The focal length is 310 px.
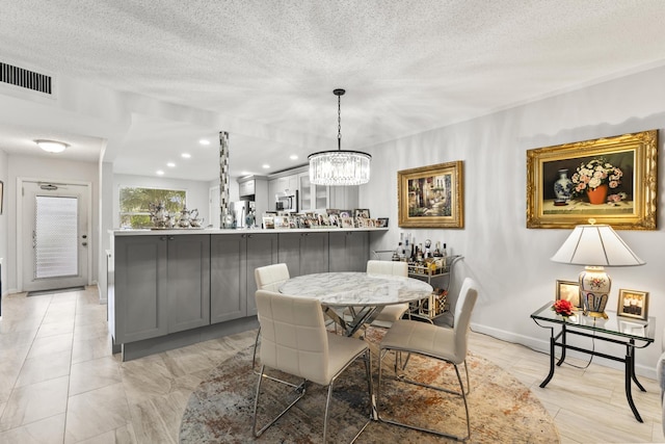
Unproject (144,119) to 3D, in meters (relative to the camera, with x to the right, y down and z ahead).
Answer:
(-1.90, -1.04, 3.13)

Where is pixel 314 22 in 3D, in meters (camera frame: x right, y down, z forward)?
(-0.11, -1.22, 1.89)

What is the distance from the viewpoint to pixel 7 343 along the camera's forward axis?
3.00m

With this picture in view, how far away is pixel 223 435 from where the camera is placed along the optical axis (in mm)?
1741

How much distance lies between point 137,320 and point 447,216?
3377 millimetres

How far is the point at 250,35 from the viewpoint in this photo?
2018 mm

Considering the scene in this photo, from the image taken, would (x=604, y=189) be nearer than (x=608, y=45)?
No

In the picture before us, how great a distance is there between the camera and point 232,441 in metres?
1.70

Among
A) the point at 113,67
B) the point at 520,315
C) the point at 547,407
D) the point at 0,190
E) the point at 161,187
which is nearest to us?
the point at 547,407

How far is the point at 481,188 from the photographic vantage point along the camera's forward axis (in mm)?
3402

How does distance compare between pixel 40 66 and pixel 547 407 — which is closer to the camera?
pixel 547 407

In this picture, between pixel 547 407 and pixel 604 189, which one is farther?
pixel 604 189

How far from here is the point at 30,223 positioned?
5.27 meters

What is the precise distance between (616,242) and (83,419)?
373 cm

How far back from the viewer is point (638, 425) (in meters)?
1.84

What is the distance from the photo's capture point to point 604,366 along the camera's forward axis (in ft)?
8.56

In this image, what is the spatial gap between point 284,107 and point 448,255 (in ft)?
8.30

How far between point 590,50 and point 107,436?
13.0ft

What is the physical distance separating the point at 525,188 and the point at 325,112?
2199 mm

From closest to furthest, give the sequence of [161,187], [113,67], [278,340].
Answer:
[278,340], [113,67], [161,187]

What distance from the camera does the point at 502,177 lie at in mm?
3230

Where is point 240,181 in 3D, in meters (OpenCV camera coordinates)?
(-2.10, -0.92, 7.05)

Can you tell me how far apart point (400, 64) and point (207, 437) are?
9.15 ft
